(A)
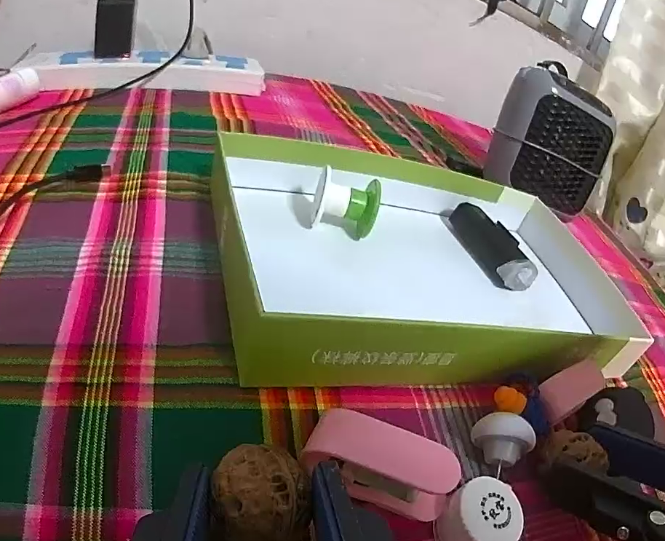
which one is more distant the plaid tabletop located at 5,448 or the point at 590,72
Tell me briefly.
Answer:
the point at 590,72
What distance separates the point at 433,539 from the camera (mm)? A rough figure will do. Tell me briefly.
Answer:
125 mm.
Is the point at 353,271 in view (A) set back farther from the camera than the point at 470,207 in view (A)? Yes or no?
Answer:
no
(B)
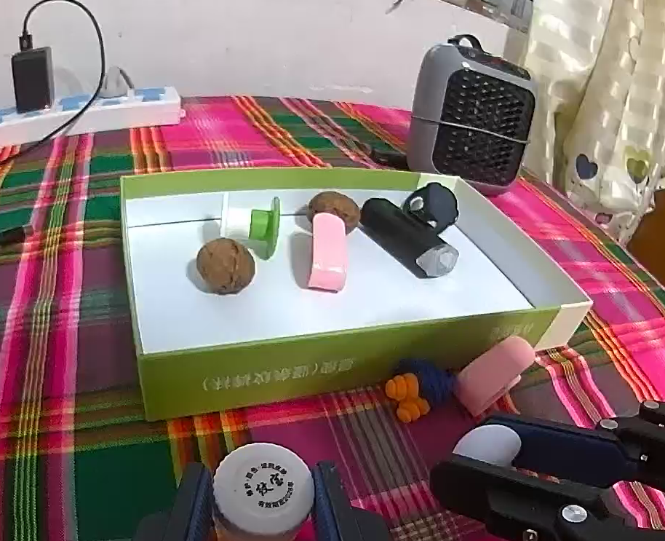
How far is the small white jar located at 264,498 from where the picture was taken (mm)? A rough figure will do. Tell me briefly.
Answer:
The small white jar located at 264,498 sits about 98 mm away.
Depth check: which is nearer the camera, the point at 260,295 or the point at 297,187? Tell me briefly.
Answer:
The point at 260,295 is closer.
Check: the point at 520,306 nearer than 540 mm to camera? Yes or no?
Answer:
yes
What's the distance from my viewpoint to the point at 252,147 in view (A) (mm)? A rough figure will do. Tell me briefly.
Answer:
The depth is 241 mm.
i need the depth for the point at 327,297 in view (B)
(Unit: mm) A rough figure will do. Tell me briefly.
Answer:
230 mm or so.
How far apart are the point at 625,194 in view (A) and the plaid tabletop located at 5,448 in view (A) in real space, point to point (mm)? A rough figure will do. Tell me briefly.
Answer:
I get 933 mm.
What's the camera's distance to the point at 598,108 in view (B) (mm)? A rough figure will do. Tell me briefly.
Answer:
About 684 mm.
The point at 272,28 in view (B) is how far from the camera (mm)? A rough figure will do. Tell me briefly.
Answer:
Roughly 561 mm from the viewpoint.
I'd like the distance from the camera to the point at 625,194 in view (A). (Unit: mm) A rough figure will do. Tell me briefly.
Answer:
Estimated at 721 mm.
